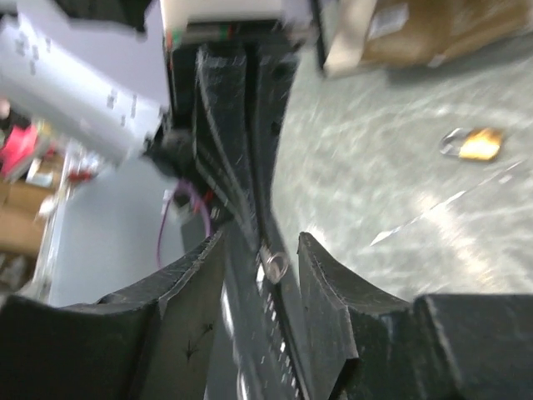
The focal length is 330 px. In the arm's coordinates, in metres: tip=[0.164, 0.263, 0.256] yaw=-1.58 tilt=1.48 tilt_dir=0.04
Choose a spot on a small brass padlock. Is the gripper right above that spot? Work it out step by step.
Small brass padlock: pixel (480, 145)
Spot straight below the gripper: (396, 335)
Offset right in the picture ≈ 0.131 m
Offset up in the picture ≈ 0.180 m
Picture right, in the arm's axes = (cos(yaw), sin(yaw)) = (cos(-1.58), sin(-1.58)) = (-0.009, -1.000)
Picture up, in the arm's axes = (-sin(yaw), cos(yaw)) = (1.000, -0.009)
Move = offset right × picture right + offset up × picture up = 0.131 × (-0.009, -1.000) + 0.180 × (1.000, -0.009) = (0.179, -0.133) m
New position = tip + move = (0.164, 0.263) + (0.179, -0.133) = (0.343, 0.130) m
Length of the move = √(0.179² + (-0.133)²) = 0.223 m
Lined up (within 0.02 m)? 0.223 ≥ 0.02, so no
